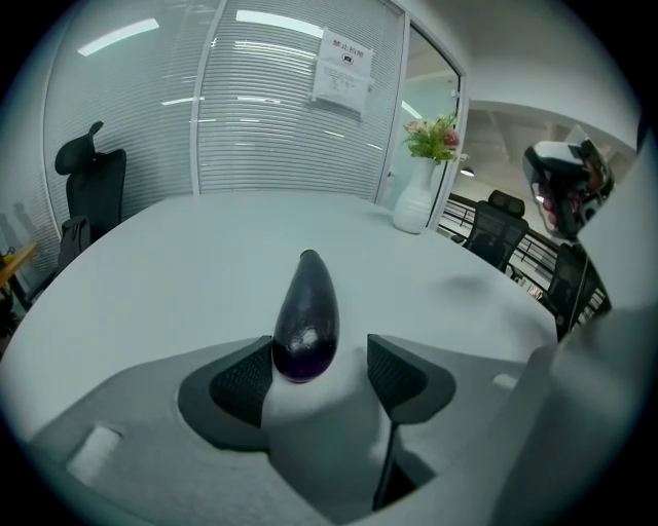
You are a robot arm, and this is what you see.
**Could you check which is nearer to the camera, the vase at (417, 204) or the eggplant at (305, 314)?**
The eggplant

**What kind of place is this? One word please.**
Office

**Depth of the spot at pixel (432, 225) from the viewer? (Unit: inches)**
60.8 in

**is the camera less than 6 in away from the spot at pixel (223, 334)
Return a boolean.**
True

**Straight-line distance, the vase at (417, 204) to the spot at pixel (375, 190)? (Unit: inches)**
29.9 in

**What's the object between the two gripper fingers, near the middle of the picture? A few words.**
A dark purple eggplant

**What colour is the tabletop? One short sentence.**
The tabletop is white.

